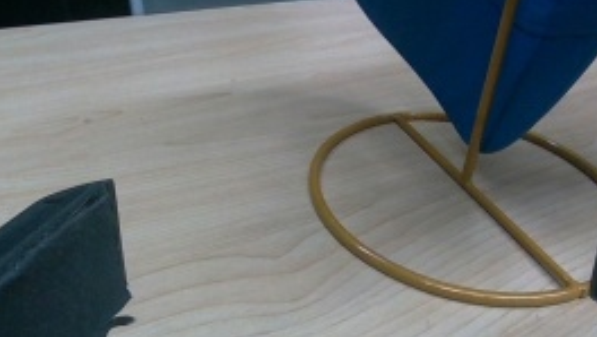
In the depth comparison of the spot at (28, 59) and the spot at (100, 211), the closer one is the spot at (100, 211).
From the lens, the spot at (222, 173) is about 26.1 cm away.
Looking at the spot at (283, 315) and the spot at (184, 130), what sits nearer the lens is the spot at (283, 315).
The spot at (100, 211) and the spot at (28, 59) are 35.4 cm apart.
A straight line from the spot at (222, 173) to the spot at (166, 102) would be 9.5 cm long.
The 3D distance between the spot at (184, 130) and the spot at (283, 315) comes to 15.4 cm.
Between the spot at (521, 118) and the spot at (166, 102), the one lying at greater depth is the spot at (166, 102).
